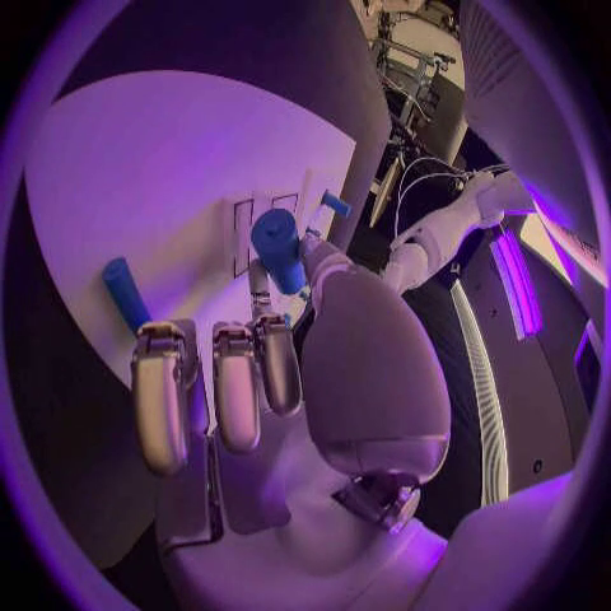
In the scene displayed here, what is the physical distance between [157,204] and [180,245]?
0.028 meters

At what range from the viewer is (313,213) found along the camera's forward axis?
0.789 ft

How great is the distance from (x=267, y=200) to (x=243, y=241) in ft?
0.108

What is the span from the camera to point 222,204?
0.109 m

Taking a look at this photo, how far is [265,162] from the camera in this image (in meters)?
0.123

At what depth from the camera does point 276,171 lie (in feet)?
0.454

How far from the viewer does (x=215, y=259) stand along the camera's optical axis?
12.8 cm

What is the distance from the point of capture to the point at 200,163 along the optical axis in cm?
7.9

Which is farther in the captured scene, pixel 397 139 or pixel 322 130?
pixel 397 139

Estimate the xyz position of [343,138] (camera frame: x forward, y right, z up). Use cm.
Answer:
(20.8, 6.4, 20.1)

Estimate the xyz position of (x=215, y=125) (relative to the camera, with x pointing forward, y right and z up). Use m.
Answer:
(0.074, -0.051, 0.086)

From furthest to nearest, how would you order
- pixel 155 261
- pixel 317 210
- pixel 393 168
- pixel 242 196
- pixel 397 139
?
pixel 393 168
pixel 397 139
pixel 317 210
pixel 242 196
pixel 155 261

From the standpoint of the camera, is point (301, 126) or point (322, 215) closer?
point (301, 126)

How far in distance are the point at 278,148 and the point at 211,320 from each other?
143 mm

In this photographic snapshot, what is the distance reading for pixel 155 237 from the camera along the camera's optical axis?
7.6 centimetres

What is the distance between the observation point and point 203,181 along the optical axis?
0.087 meters

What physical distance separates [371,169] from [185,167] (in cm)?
54.3

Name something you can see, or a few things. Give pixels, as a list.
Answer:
- blue peg [126, 290]
